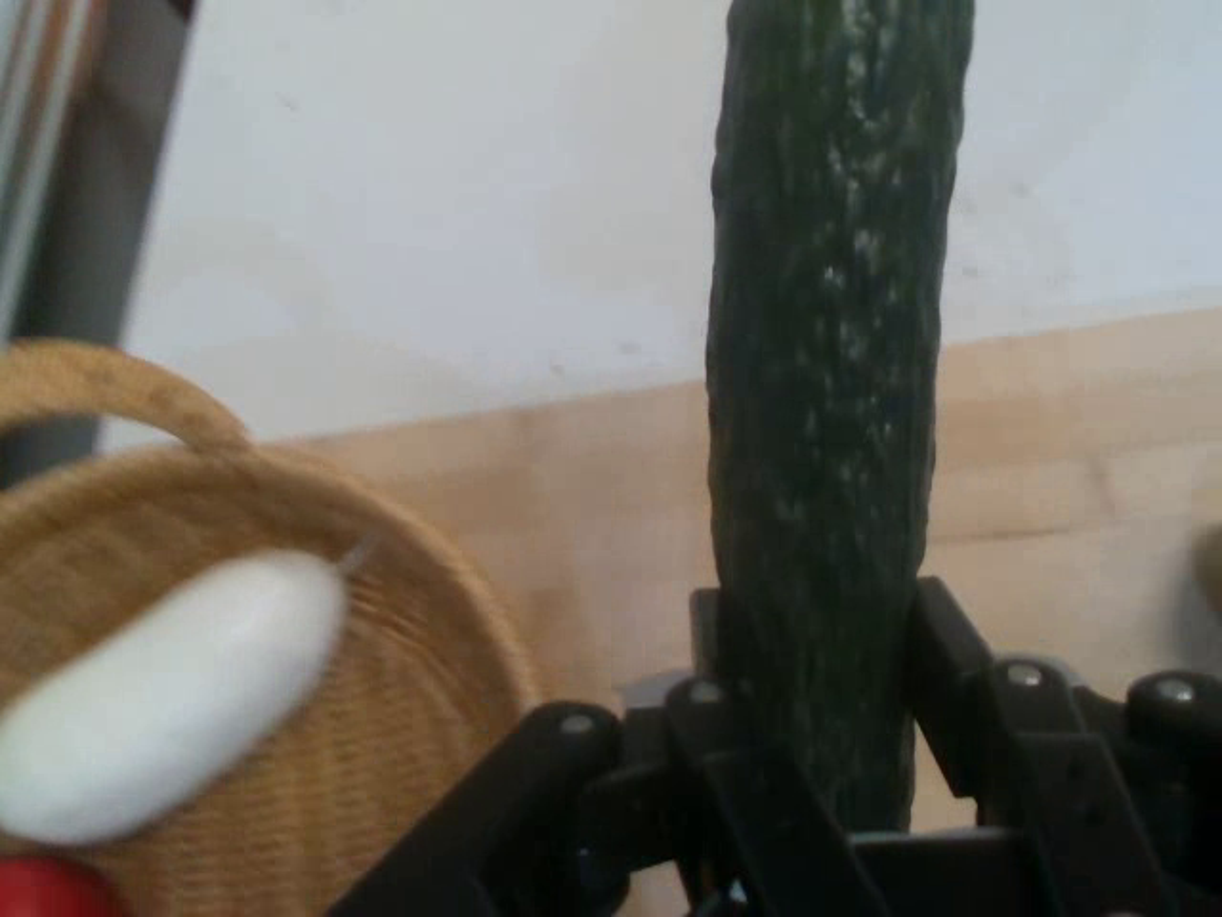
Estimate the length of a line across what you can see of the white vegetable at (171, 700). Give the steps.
Actual span ~ 5.6 cm
Opposite edges: (122, 629), (220, 772)
Span in pixels = sqrt((220 - 122)**2 + (772 - 629)**2) = 173 px
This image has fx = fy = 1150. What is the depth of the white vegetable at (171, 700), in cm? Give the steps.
Depth = focal length * actual span / span in pixels = 1150 * 5.6 / 173 = 37.2 cm
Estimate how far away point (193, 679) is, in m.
0.358
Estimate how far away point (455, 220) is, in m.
0.467
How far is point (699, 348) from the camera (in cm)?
43.0
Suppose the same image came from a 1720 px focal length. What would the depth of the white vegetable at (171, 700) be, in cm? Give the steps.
Depth = focal length * actual span / span in pixels = 1720 * 5.6 / 173 = 55.7 cm
